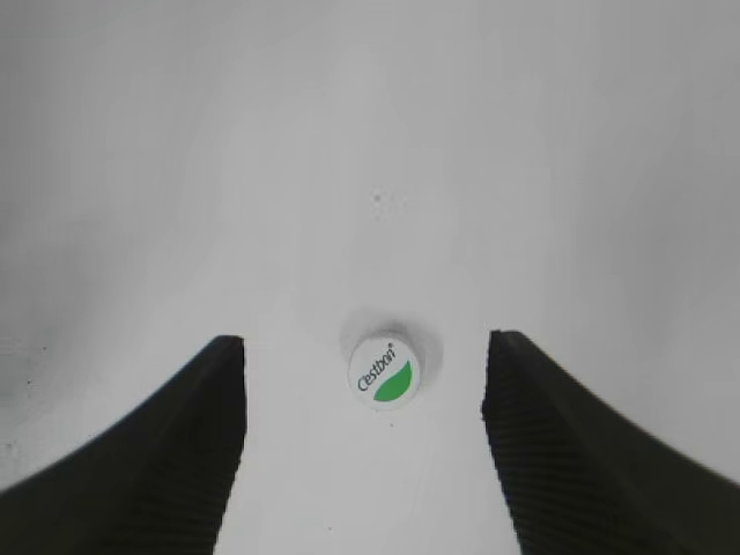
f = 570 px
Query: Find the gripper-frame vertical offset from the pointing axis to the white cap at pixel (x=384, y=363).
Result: Down: 6.2 centimetres.
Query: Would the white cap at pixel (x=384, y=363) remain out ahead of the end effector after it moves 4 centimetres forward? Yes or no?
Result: Yes.
